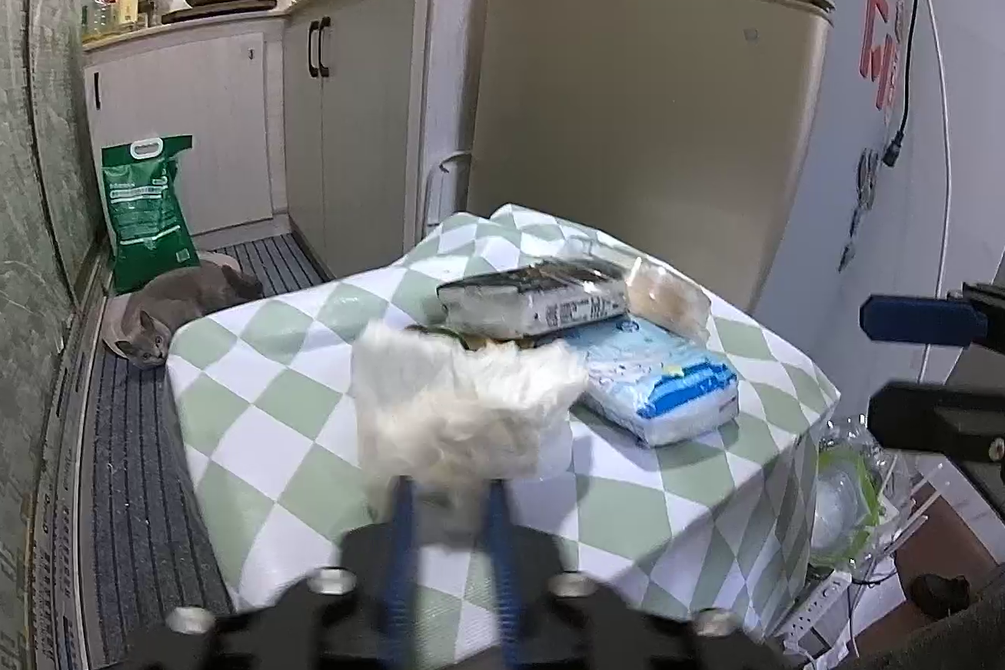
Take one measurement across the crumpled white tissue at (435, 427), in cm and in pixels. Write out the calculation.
Real size ≈ 5.5 cm
Edge pixels: (355, 418), (552, 442)
Size in the image = √((552 − 355)² + (442 − 418)²) = 198 px
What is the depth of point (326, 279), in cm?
114.5
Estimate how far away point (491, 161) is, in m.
0.544
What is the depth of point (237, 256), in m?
1.290
